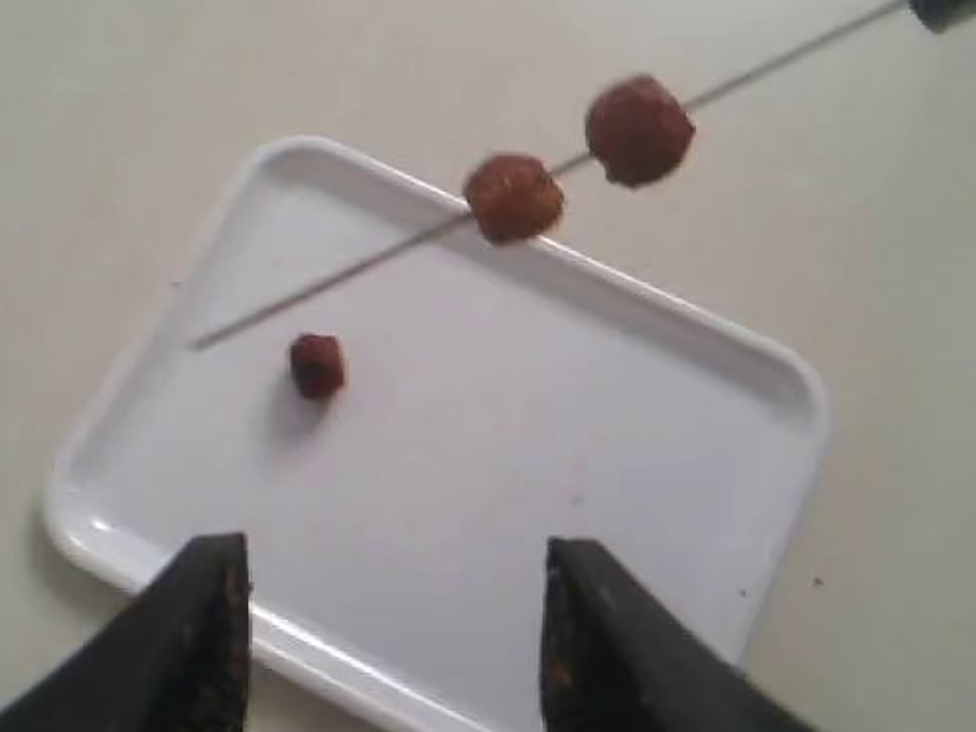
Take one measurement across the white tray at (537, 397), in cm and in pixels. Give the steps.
Physical span ≈ 25.5 cm
Edges: (162, 317), (751, 625)
Span in the image = √((751 - 162)² + (625 - 317)²) = 665 px
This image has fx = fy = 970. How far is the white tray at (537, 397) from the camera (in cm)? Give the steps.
Depth = focal length × physical span / span in the image = 970 × 25.5 / 665 = 37.2 cm
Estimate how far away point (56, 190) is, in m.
0.410
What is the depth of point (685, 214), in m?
0.409
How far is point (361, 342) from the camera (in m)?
0.391
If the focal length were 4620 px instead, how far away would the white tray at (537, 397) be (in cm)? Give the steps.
Depth = focal length × physical span / span in the image = 4620 × 25.5 / 665 = 177.2 cm
